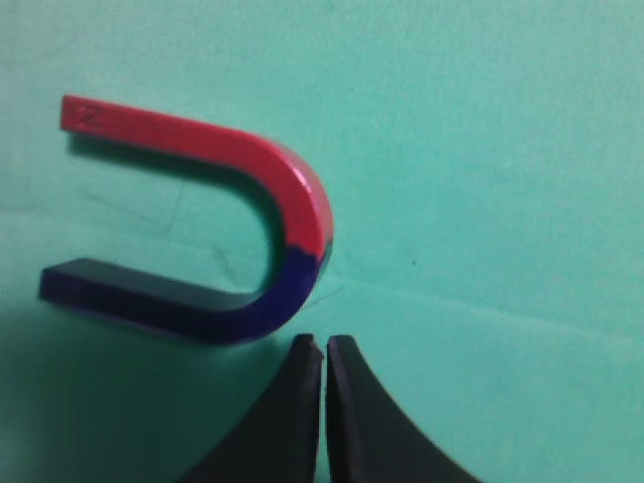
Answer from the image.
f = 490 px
(1) the depth at the surface at column 421, row 451?
Solution: 7.0 centimetres.
(2) From the camera, how far is the surface at column 344, row 357?
Solution: 10.0 centimetres.
(3) At what distance from the camera does the surface at column 382, row 444 appear?
Solution: 7.2 centimetres.
(4) Looking at this photo, what's the depth of the surface at column 285, row 373?
Solution: 9.3 centimetres.
